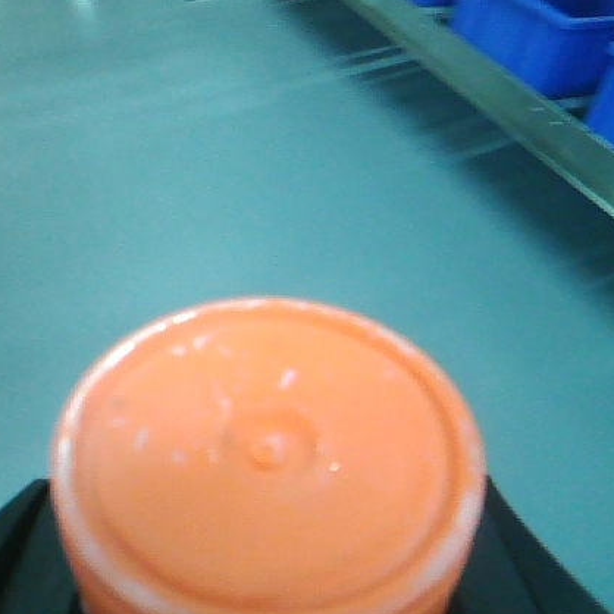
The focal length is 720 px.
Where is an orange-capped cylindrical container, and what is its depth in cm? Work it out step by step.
Position in the image: (271, 466)
Endpoints: (55, 500), (481, 500)
Size in the image = 481 - 55 = 426 px
Actual size: about 4.8 cm
Depth = focal length * actual size / size in the image = 720 * 4.8 / 426 = 8.1 cm
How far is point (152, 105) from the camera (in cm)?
291.7
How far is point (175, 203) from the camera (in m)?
2.303
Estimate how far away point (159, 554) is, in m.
0.077
